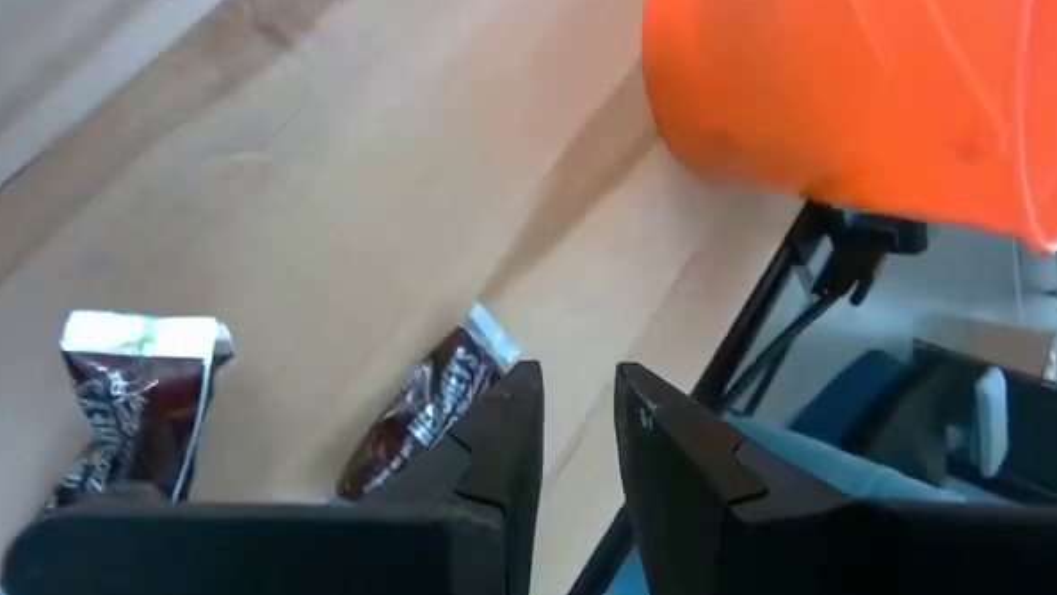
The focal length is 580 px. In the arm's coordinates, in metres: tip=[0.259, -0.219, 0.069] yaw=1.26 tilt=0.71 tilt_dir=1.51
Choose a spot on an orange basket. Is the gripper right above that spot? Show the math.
Orange basket: pixel (874, 88)
Spot straight below the gripper: (394, 318)
Offset right in the picture ≈ 0.086 m
Offset up in the picture ≈ 0.062 m
Picture right, in the arm's axes = (cos(yaw), sin(yaw)) = (cos(1.26), sin(1.26)) = (0.306, 0.952)
Picture up, in the arm's axes = (-sin(yaw), cos(yaw)) = (-0.952, 0.306)
Move = offset right * picture right + offset up * picture up = 0.086 * (0.306, 0.952) + 0.062 * (-0.952, 0.306) = (-0.033, 0.101) m
Goal = tip + move = (0.259, -0.219) + (-0.033, 0.101) = (0.226, -0.118) m
Distance to move = sqrt((-0.033)^2 + 0.101^2) = 0.106 m
Lined up (within 0.02 m)? 0.106 >= 0.02, so no
